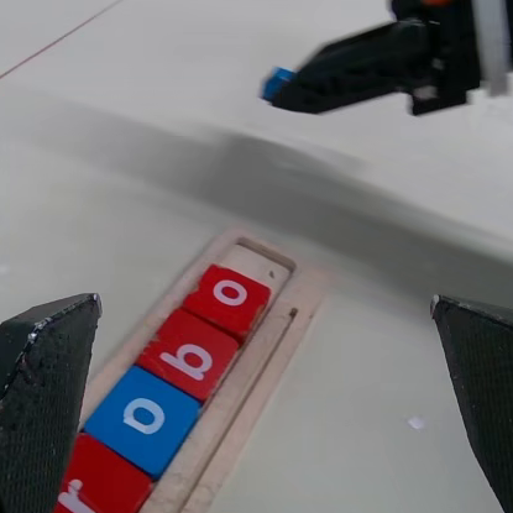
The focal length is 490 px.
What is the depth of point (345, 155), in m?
0.314
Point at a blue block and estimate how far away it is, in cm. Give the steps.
Position in the image: (144, 419)
Opposite edges: (108, 395), (181, 443)
Size in pixels = sqrt((181 - 108)^2 + (443 - 395)^2) = 87 px
True size: about 3.1 cm
Depth = focal length * true size / size in pixels = 490 * 3.1 / 87 = 17.5 cm
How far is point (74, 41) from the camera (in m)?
0.325
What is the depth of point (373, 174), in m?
0.305
